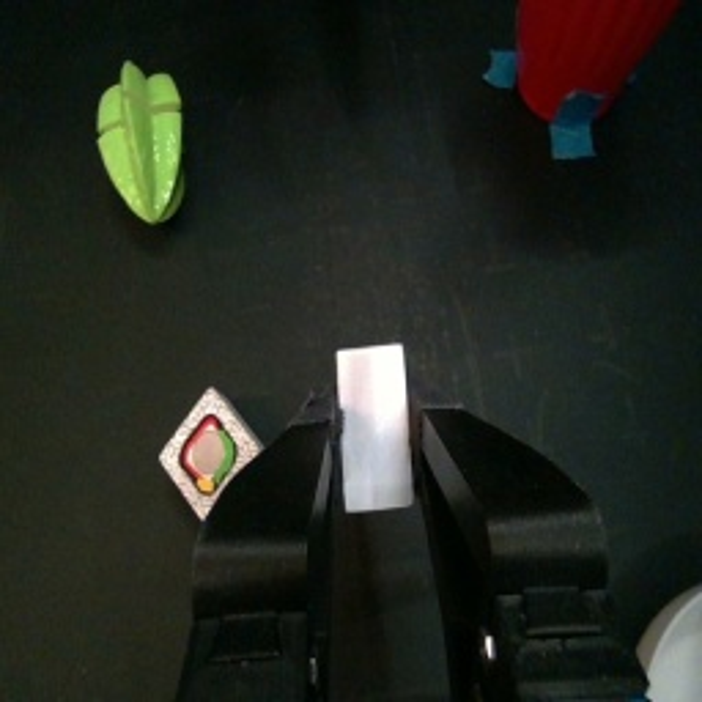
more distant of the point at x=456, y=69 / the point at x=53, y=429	the point at x=456, y=69
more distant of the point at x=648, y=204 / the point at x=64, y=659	the point at x=648, y=204
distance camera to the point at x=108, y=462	9 inches
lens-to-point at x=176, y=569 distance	8 inches
